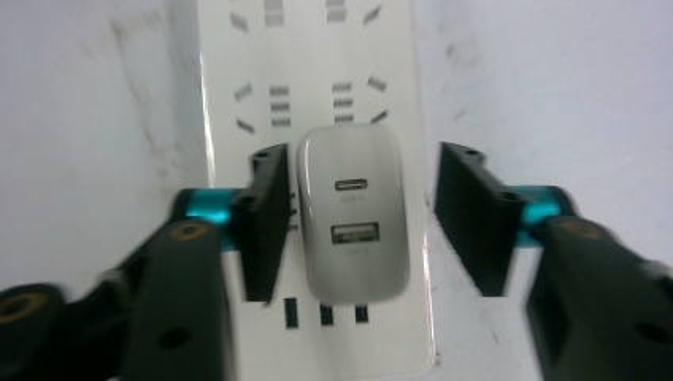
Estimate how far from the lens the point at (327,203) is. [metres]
The camera is 0.119 m from the point at (327,203).

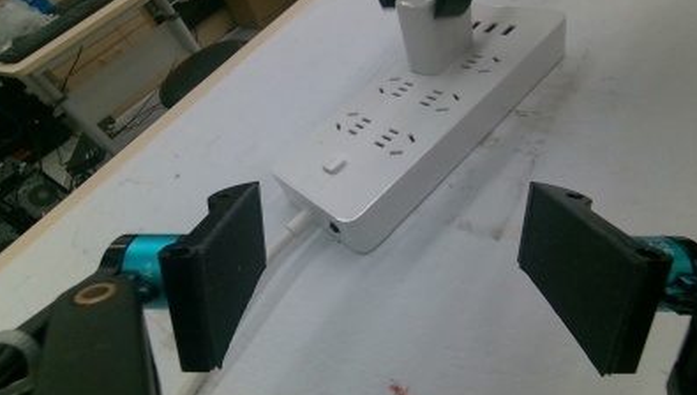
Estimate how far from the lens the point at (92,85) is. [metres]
The camera is 1.598 m from the point at (92,85).

